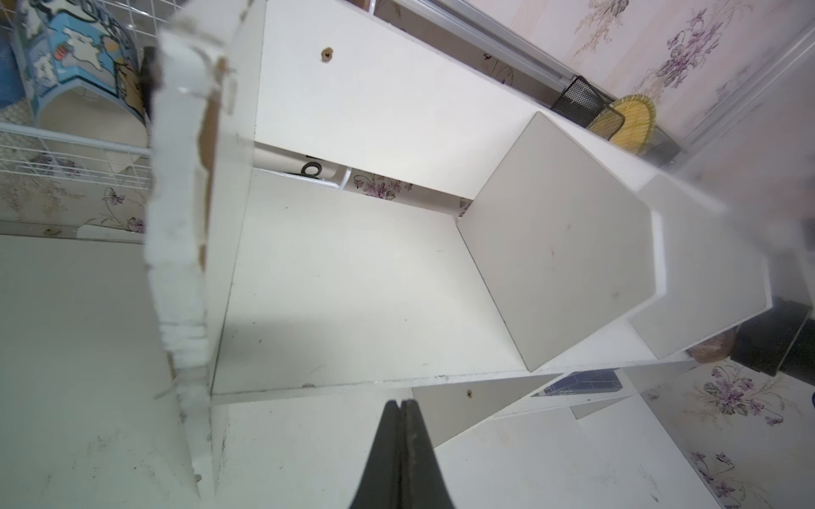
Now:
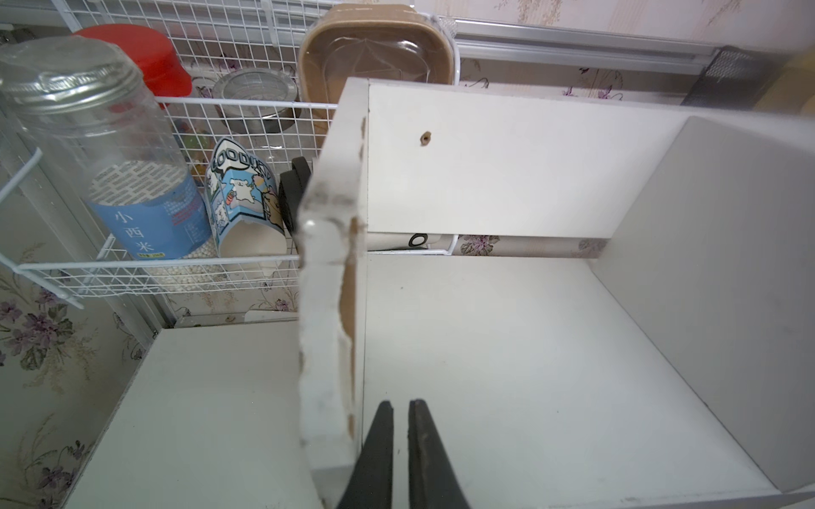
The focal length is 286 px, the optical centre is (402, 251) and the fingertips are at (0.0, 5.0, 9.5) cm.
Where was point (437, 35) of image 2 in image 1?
out of view
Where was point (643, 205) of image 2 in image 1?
[496, 175]
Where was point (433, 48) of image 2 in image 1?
out of view
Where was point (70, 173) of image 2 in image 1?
out of view
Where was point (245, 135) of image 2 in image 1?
out of view
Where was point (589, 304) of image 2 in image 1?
[447, 249]
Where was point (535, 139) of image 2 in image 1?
[425, 89]
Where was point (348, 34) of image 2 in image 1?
out of view
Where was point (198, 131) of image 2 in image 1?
out of view
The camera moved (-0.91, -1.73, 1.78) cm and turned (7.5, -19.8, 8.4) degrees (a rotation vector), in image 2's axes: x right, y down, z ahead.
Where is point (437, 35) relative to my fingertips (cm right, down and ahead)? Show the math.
Match in image 1: out of view, so can't triangulate
Estimated depth: about 20.3 cm
Right of the camera: about 2.4 cm
Down from the camera: about -14.4 cm
Offset = (right, down, depth) - fingertips = (2.4, -14.4, 20.3) - (0.0, 5.0, 9.5) = (2.4, -19.4, 10.8) cm
Would closing now pinch that exact spot? no
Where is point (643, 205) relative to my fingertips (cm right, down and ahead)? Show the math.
Match in image 1: (496, 175)
Lens distortion: small
With the camera's turn undone = (496, 175) rotated by (-7.5, 19.8, -8.4) degrees = (607, 181)
Disparity in x = 607 - 643 = -36 px
Pixels from centre = 607 - 402 = 205 px
Depth = (focal length * move right - pixels from centre * move ahead) / disparity = (286 * (-0.91) - 205 * 1.78) / (-36) = (-260.26 - 364.9) / (-36) = -625.16 / (-36) = 17.4 cm
Right of the camera: about 14.7 cm
Down from the camera: about -2.6 cm
Offset = (right, down, depth) - fingertips = (14.7, -2.6, 17.4) - (0.0, 5.0, 9.5) = (14.7, -7.6, 7.9) cm
Would closing now pinch that exact spot? no
